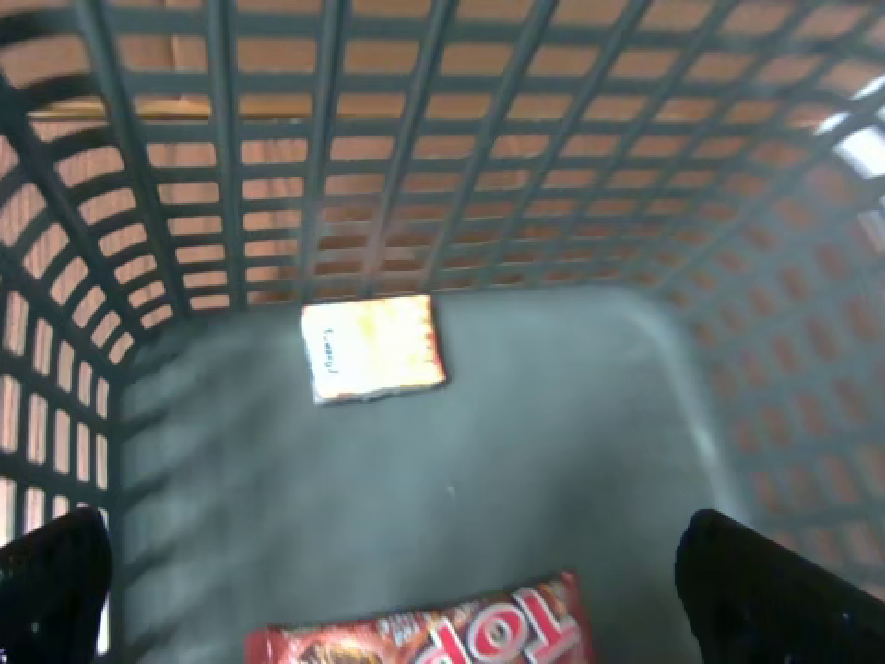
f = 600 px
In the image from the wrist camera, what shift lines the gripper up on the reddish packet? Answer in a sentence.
Aiming the tool tip at the reddish packet without moving forward requires 2.6 inches right and 7.6 inches down.
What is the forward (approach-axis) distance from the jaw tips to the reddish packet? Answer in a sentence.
In the gripper's forward direction, the gap from the tips to the reddish packet measures 5.2 inches.
